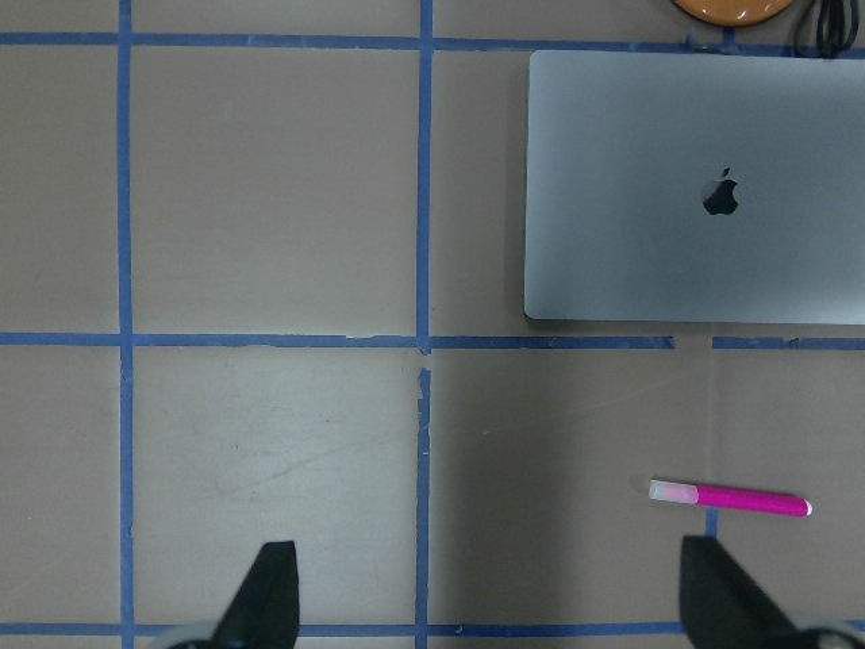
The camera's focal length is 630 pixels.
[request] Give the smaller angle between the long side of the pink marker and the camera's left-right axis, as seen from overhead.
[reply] 7°.
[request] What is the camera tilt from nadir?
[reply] 2°.
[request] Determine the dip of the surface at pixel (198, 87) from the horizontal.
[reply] 0°.
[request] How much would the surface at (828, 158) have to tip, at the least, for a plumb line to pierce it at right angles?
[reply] 1°.
